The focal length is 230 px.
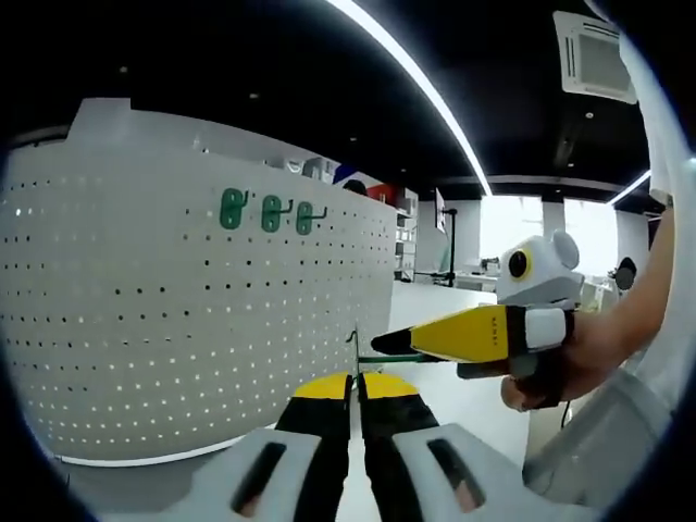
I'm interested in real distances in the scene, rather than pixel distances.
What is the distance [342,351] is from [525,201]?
19.535 feet

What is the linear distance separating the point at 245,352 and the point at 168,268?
13.6 centimetres

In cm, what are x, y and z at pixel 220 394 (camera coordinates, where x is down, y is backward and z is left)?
(15.8, -21.7, 16.0)

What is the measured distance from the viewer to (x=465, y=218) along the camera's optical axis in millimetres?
5078

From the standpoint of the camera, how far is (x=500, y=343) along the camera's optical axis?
0.246 feet

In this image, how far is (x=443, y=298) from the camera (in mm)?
1401

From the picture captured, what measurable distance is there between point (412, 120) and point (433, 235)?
3.047 m

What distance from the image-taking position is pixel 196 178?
7.24 inches

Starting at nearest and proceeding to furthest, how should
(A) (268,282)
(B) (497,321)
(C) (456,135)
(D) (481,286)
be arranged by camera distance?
(B) (497,321) < (A) (268,282) < (C) (456,135) < (D) (481,286)

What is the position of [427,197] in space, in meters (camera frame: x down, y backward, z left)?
(-1.666, -5.238, -1.881)

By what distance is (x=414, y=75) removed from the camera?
4.844 feet

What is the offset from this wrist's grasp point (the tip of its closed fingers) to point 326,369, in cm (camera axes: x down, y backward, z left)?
(12.4, -23.4, 3.8)

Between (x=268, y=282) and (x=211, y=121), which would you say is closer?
(x=268, y=282)

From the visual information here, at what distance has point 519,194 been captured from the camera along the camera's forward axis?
425.4 cm

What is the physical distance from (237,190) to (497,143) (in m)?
4.161

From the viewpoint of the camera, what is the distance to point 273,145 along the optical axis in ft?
8.859

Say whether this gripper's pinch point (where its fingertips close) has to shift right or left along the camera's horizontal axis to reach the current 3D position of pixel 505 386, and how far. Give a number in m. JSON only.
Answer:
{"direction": "right", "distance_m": 0.144}

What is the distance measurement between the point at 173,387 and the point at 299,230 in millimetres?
256

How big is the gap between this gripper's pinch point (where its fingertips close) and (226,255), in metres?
0.175

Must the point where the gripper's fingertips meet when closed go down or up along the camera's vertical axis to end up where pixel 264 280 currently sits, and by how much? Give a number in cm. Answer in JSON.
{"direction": "up", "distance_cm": 3.3}

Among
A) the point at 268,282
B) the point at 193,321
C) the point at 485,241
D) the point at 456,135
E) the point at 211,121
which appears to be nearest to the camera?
the point at 193,321

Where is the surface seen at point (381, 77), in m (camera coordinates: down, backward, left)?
(-1.993, -1.826, -0.322)

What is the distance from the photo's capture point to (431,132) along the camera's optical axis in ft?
9.496

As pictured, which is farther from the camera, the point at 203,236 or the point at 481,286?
the point at 481,286

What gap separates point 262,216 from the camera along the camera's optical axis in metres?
0.251

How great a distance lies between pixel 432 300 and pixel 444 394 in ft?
3.227

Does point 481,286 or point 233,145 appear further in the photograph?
point 481,286
